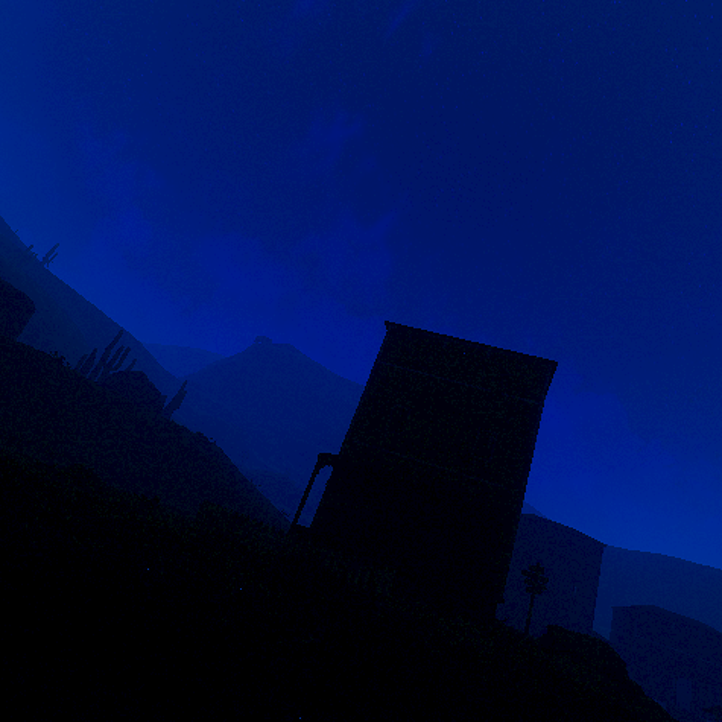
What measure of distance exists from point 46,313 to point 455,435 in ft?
190

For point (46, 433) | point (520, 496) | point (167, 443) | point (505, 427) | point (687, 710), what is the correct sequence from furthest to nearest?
point (687, 710)
point (167, 443)
point (46, 433)
point (505, 427)
point (520, 496)

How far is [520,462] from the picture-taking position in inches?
802

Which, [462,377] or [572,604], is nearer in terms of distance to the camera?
[462,377]

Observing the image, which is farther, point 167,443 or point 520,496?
point 167,443

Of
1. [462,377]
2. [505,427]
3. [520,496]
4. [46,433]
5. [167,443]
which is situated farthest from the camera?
[167,443]

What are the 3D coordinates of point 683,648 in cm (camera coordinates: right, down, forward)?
(2773, 2455, 4094)

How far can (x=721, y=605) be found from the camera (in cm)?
7288

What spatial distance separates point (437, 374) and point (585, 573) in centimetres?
3155

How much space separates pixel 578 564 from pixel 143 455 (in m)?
36.8

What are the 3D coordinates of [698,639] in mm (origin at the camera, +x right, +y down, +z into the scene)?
(29131, 23864, 40917)

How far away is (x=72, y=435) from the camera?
28414 millimetres

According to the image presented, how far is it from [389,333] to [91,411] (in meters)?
19.6

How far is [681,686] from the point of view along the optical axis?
46.1m

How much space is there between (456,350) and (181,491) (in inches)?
798

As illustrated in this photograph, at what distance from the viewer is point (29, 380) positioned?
28.2m

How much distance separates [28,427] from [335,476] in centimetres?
1611

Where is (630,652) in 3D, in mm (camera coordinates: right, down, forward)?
(23655, 25410, 42199)

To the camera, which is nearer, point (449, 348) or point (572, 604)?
point (449, 348)

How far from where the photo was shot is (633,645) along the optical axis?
41.8m

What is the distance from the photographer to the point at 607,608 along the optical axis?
254 ft

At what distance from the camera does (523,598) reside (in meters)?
42.3

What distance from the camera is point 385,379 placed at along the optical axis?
23281mm
